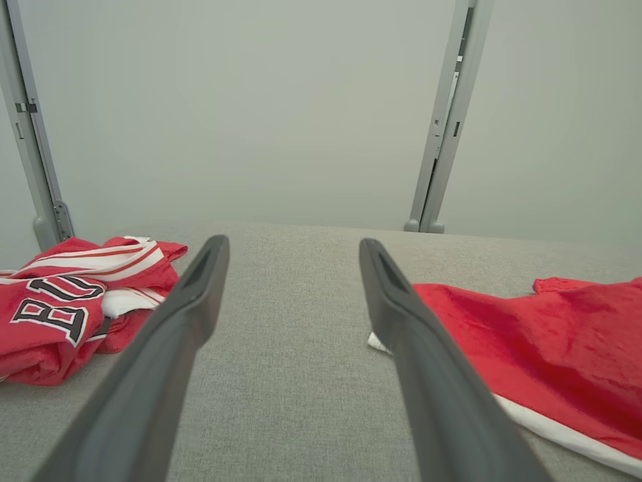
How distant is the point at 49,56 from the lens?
2.142 feet

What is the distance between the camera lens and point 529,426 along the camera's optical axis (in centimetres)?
24.8

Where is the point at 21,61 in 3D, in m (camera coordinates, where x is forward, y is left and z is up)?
(0.643, 0.680, 0.411)

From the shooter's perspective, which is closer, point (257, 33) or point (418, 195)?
point (257, 33)

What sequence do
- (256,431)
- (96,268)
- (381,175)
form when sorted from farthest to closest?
(381,175) > (96,268) > (256,431)

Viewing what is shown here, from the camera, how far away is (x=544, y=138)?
83.5 centimetres

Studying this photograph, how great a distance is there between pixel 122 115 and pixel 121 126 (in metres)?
0.03

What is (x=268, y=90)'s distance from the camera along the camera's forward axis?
741 mm

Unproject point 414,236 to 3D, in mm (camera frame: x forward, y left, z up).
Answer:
(527, -142, 6)

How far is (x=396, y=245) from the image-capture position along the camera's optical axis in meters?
0.49

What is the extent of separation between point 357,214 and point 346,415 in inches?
27.30

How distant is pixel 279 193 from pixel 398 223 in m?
0.33

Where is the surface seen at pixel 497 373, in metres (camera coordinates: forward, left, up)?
(0.276, -0.139, -0.105)

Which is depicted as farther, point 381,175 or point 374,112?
point 381,175

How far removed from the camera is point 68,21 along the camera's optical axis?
2.058 feet

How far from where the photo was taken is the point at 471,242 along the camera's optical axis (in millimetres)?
523

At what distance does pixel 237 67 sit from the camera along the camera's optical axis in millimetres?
712

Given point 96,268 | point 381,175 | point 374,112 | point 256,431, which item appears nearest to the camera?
point 256,431

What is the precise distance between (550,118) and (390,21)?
0.44 metres

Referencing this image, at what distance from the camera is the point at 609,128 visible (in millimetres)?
831

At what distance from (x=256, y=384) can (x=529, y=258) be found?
41.7 centimetres

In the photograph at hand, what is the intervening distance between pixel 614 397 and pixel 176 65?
33.93 inches

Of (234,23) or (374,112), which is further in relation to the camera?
(374,112)
